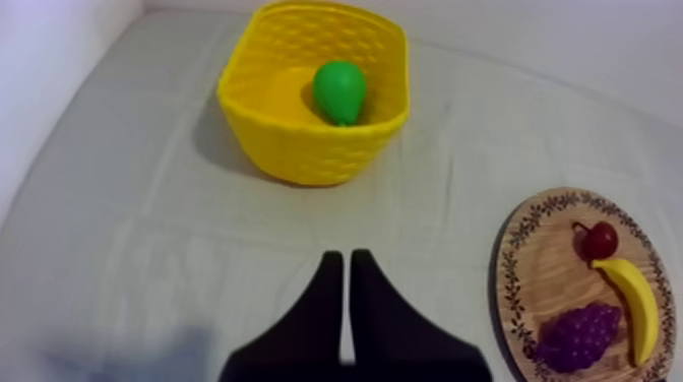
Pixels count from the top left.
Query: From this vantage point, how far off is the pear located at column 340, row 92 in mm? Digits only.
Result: 469
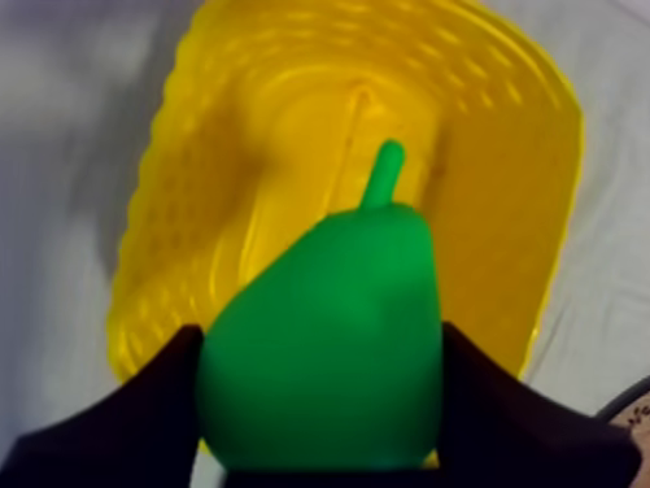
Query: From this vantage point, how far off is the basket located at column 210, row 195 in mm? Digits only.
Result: 263
